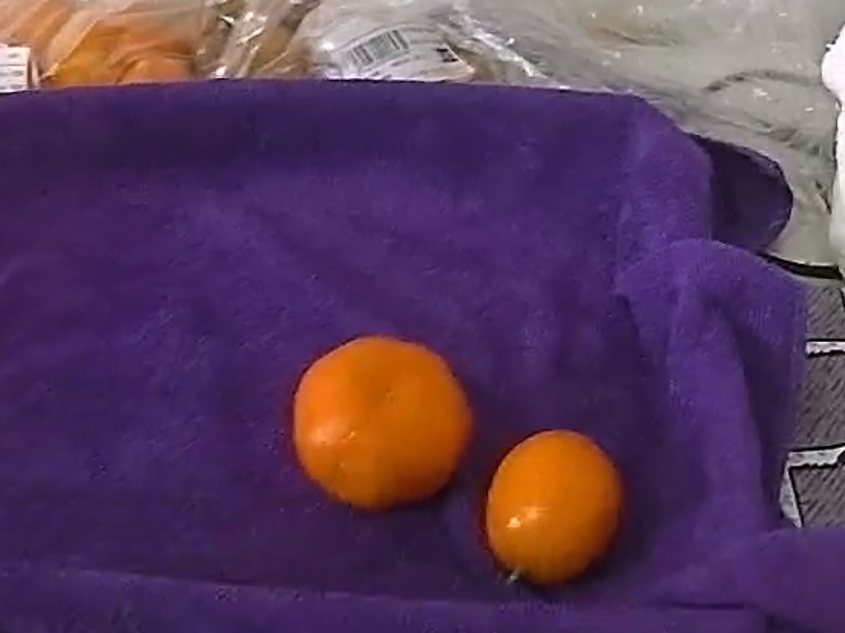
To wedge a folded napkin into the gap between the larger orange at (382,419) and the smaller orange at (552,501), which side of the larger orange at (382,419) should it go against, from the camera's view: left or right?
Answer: Right.
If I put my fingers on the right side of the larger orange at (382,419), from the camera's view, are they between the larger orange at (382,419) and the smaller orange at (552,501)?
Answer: Yes.
